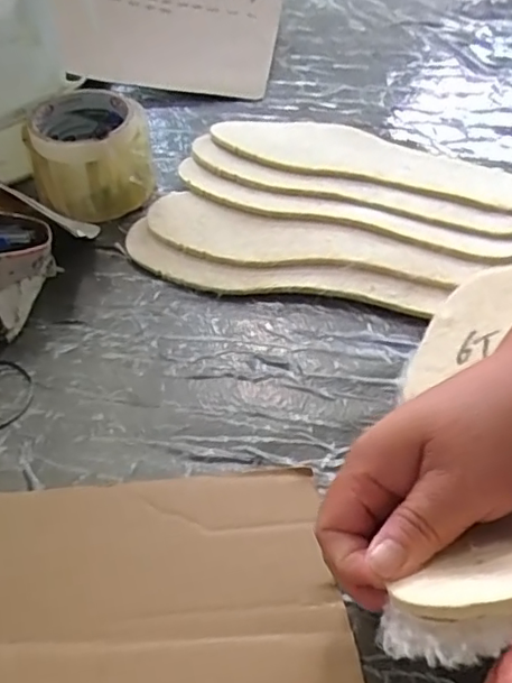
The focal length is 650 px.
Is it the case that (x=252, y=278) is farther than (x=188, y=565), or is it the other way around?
(x=252, y=278)

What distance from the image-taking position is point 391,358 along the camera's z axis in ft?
1.461

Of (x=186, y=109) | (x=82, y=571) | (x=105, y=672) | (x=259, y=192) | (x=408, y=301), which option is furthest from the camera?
(x=186, y=109)

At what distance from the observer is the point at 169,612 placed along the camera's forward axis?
0.322 metres

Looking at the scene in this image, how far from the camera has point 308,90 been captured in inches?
27.10

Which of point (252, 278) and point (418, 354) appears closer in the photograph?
point (418, 354)

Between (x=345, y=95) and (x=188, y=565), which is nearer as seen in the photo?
(x=188, y=565)

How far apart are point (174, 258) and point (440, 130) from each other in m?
0.293

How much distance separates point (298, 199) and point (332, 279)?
9.2 cm

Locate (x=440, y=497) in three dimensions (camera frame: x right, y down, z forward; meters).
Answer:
(0.071, 0.061, 0.260)

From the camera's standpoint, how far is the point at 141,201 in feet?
1.826

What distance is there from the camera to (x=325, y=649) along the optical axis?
12.38 inches

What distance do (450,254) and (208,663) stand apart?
32.5cm

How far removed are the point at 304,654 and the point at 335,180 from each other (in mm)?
374

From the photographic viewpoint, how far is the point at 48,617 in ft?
1.034

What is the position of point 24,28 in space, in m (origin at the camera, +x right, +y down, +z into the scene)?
(-0.182, -0.244, 0.498)

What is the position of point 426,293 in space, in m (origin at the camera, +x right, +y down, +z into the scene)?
(0.117, -0.033, 0.473)

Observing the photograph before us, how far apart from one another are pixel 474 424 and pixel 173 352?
0.236 meters

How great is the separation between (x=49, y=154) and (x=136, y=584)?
1.080 feet

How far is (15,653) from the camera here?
302 millimetres

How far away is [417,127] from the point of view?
2.087ft

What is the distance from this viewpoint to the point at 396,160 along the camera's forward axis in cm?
57.1

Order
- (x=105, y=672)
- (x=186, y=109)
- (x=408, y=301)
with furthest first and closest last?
1. (x=186, y=109)
2. (x=408, y=301)
3. (x=105, y=672)
